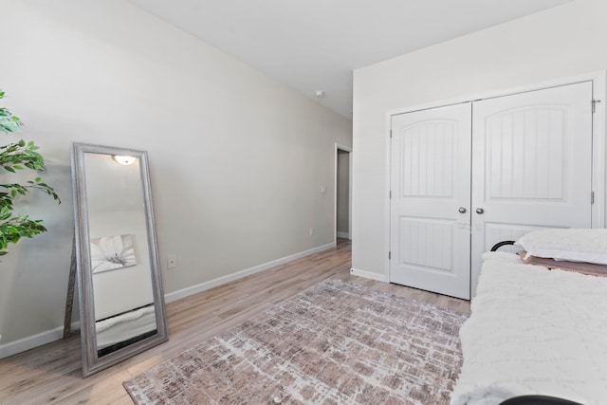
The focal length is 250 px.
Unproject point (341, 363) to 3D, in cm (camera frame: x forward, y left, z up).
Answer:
(154, -24, -99)

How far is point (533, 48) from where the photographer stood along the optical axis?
215 cm

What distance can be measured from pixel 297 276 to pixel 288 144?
74.0 inches

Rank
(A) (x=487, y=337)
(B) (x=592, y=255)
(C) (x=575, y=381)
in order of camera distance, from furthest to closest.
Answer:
(B) (x=592, y=255) → (A) (x=487, y=337) → (C) (x=575, y=381)

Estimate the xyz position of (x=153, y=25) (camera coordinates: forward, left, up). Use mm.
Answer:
(2236, 1346, 1588)

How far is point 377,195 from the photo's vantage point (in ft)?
9.85

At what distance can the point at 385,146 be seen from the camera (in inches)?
115

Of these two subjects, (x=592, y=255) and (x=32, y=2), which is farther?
(x=32, y=2)

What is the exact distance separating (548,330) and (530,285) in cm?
43

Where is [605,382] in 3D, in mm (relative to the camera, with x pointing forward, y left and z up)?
(492, -596, -355)

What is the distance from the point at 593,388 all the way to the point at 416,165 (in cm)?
246

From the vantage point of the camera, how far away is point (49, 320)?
1758mm

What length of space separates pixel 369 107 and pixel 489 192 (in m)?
1.57

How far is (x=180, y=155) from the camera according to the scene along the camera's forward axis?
8.08ft

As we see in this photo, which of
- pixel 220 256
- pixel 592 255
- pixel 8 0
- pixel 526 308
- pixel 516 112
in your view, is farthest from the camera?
pixel 220 256

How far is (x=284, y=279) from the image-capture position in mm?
3014

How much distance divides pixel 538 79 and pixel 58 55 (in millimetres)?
3738

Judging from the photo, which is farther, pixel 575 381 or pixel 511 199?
pixel 511 199

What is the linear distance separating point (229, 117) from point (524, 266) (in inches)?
113

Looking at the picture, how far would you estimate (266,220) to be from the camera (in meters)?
3.40

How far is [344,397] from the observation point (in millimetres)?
1285

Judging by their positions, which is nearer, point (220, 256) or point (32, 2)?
point (32, 2)

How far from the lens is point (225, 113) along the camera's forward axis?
2852 mm
